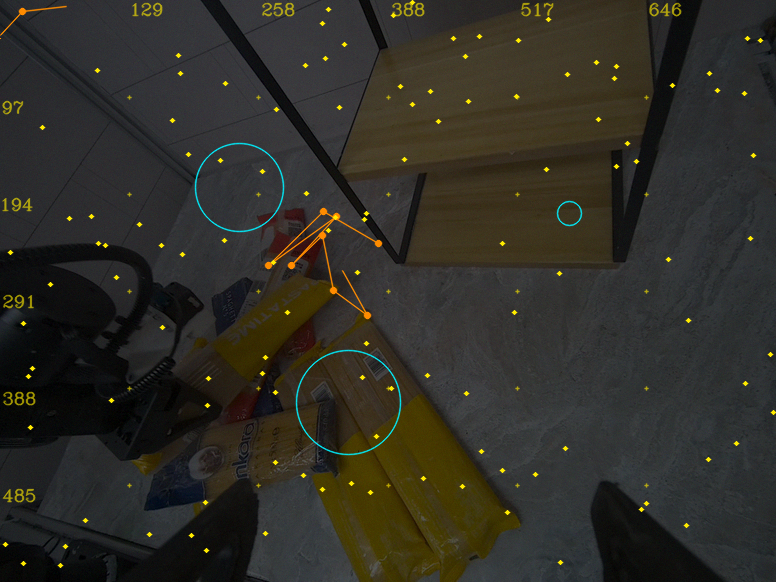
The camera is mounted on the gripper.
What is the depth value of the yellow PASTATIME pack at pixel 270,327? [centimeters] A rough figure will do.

I'd estimate 46cm.

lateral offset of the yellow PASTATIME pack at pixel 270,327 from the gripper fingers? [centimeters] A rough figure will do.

22cm to the left, more or less.

